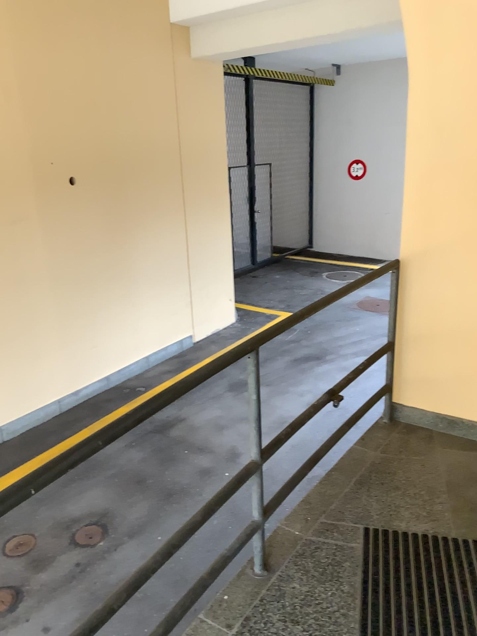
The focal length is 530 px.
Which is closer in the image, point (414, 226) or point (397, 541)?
point (397, 541)

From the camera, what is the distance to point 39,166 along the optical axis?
15.2ft

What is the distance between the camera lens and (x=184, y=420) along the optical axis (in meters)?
4.95

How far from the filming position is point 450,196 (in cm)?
259

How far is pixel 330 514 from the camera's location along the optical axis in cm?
228

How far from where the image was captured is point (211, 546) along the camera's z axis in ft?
10.0

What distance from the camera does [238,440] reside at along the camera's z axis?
461 cm

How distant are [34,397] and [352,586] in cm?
381

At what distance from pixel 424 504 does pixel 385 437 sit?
0.60 meters

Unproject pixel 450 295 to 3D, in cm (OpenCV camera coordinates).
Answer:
(110, -8, 273)

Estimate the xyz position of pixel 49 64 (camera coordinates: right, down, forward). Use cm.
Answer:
(-162, -213, 456)

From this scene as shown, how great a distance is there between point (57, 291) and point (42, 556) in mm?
2442

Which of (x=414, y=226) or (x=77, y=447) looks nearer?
(x=77, y=447)

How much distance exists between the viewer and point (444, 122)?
8.21 feet

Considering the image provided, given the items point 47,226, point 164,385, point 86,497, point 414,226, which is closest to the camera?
point 164,385

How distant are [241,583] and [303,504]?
1.73 feet

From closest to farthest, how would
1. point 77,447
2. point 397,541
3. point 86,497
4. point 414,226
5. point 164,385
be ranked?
point 77,447 < point 164,385 < point 397,541 < point 414,226 < point 86,497

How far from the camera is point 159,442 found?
4531 millimetres

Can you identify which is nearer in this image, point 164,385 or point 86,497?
point 164,385

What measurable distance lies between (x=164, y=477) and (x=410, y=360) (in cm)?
216

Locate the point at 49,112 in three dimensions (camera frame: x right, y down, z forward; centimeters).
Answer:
(-164, -174, 462)

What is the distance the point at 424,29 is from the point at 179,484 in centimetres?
330

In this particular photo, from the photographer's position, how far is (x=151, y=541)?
341 cm
